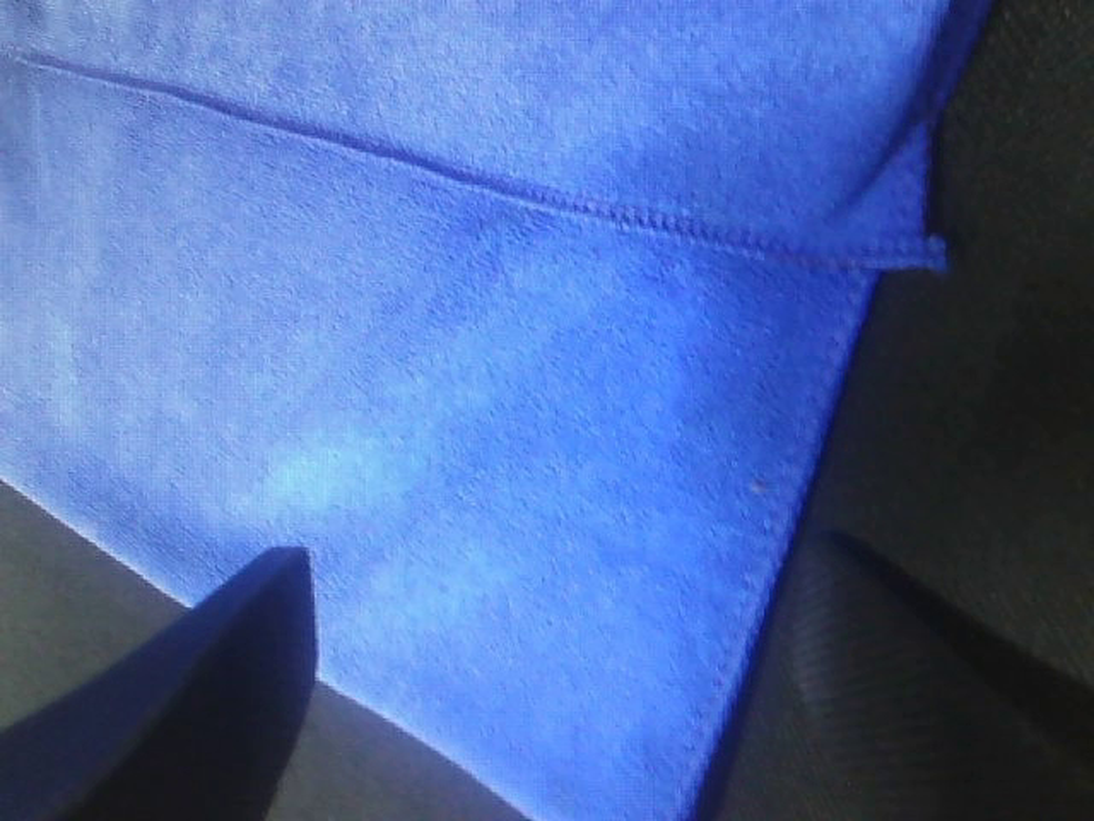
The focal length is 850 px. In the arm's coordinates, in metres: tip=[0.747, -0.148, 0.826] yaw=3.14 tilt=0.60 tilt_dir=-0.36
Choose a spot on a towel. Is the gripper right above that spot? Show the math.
Towel: at (479, 395)
Going straight down, the gripper lands at: (731, 479)
Error right in the picture ≈ -0.065 m
Error up in the picture ≈ 0.012 m
Picture right, in the arm's axes = (cos(yaw), sin(yaw)) = (cos(3.14), sin(3.14)) = (-1.000, 0.002)
Picture up, in the arm's axes = (-sin(yaw), cos(yaw)) = (-0.002, -1.000)
Move = error right * picture right + error up * picture up = -0.065 * (-1.000, 0.002) + 0.012 * (-0.002, -1.000) = (0.065, -0.012) m
Target = tip + move = (0.747, -0.148) + (0.065, -0.012) = (0.812, -0.160) m
Distance to move = sqrt(0.065^2 + (-0.012)^2) = 0.066 m
Lined up (within 0.02 m)? 0.066 >= 0.02, so no
